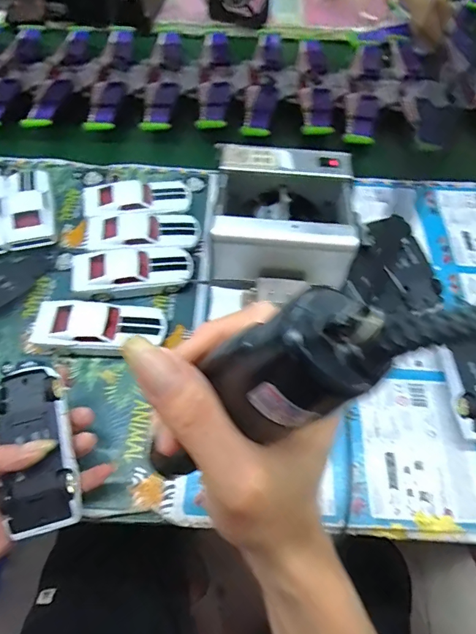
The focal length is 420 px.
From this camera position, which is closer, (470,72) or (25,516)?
(25,516)

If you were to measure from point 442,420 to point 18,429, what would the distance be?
1.268ft

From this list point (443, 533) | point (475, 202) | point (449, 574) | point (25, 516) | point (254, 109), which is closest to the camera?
point (25, 516)

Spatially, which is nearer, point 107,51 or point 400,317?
point 400,317

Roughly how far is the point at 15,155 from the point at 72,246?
7.97 inches

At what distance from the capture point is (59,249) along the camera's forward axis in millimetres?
513

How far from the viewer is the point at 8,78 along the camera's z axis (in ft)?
2.182

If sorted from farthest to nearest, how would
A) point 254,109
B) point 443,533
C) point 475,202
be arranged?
point 254,109 → point 475,202 → point 443,533

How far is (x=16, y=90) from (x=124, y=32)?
22.4 cm

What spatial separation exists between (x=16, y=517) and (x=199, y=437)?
25.4 centimetres

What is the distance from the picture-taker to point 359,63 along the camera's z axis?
0.724 meters

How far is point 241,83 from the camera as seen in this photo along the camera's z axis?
0.663 m

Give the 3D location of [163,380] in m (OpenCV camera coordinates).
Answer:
(-0.027, 0.023, 0.153)

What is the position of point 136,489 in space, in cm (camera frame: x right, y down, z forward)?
(-9.1, 15.4, 37.6)

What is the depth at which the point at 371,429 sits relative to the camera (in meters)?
0.408

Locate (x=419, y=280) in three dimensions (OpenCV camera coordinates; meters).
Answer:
(0.206, -0.041, 0.476)

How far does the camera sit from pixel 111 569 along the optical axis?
0.511m

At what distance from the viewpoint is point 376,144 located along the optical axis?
2.162 feet

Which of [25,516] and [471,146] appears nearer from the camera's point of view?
[25,516]

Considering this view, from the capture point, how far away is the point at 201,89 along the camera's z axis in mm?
663

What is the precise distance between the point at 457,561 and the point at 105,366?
900mm

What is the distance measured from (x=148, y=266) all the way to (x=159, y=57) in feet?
1.440

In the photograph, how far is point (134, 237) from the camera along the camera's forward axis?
0.492 meters
